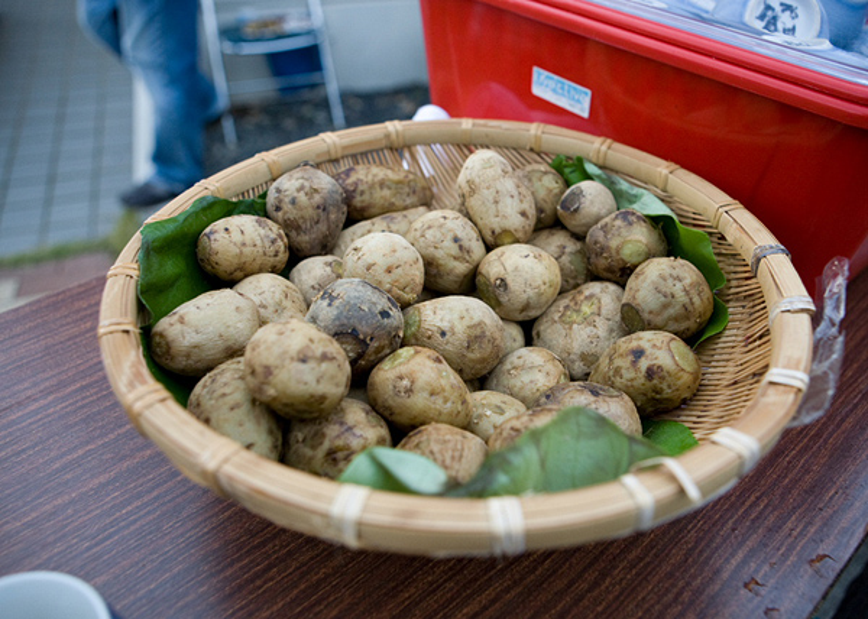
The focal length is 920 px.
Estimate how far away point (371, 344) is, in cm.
51.0
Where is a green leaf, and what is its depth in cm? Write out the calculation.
Position in the image: (560, 456)
Opposite edges: (447, 493), (653, 444)
Span in pixels = √((653 − 447)² + (493 − 444)²) = 212 px
True span ≈ 9.7 cm
Distance from the camera = focal length × true span / span in pixels = 920 × 9.7 / 212 = 42.1 cm
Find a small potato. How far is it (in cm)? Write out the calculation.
Position in the image: (650, 370)
Opposite edges: (598, 362), (700, 378)
Span in pixels = √((700 − 598)² + (378 − 362)²) = 103 px
True span ≈ 5.9 cm
Distance from the camera = focal length × true span / span in pixels = 920 × 5.9 / 103 = 52.7 cm
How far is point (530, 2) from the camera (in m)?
0.66
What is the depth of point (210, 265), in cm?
57.8
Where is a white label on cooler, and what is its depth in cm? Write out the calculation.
Position in the image: (562, 91)
Opposite edges: (534, 77), (589, 107)
Span in pixels = √((589 − 534)² + (107 − 77)²) = 63 px
True span ≈ 4.7 cm
Distance from the camera = focal length × true span / span in pixels = 920 × 4.7 / 63 = 68.6 cm
